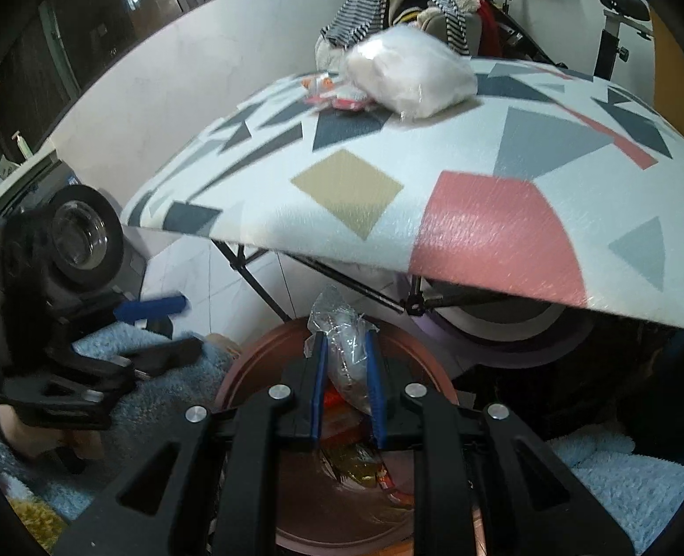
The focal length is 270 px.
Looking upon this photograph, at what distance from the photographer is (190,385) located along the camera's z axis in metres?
0.352

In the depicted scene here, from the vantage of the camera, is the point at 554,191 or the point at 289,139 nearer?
the point at 554,191

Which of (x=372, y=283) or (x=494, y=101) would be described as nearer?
(x=494, y=101)

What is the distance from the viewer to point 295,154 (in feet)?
0.710

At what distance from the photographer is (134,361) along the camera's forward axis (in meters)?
0.106

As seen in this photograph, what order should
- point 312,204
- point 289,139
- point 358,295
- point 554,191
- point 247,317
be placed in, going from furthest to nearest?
point 247,317
point 358,295
point 289,139
point 312,204
point 554,191

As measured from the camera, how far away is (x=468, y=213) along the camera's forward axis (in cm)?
11.9

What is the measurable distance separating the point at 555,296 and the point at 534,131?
145mm

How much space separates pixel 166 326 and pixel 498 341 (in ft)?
3.275

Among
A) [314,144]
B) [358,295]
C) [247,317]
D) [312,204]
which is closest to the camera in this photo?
[312,204]

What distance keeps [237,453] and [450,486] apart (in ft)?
0.170

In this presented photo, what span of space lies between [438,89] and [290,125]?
179 mm

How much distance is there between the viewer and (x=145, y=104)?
29.86 inches

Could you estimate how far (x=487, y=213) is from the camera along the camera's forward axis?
0.115 m

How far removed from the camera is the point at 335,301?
0.158 metres

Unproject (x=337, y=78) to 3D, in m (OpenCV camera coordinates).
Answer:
(-0.011, -0.390, 0.425)

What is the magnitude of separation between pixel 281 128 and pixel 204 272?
894 millimetres

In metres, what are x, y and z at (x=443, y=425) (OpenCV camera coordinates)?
(0.028, 0.042, 0.064)

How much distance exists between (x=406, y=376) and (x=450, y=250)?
5.9 cm

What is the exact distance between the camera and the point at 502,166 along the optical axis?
0.429 ft

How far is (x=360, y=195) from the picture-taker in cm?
15.1

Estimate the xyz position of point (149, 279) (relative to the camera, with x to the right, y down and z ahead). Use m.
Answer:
(-1.012, 0.013, 1.157)
